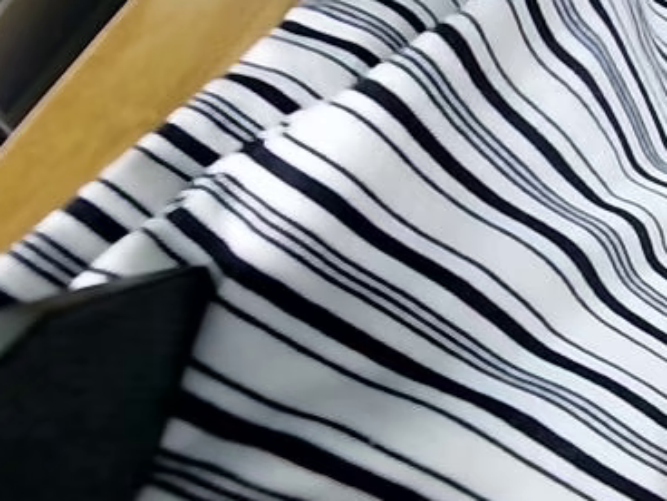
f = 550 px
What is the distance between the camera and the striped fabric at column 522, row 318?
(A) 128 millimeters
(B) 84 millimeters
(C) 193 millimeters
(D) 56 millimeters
(A)

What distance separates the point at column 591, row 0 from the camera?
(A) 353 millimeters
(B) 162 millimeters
(B)

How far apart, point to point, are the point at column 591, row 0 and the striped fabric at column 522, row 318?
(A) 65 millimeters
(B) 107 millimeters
(B)

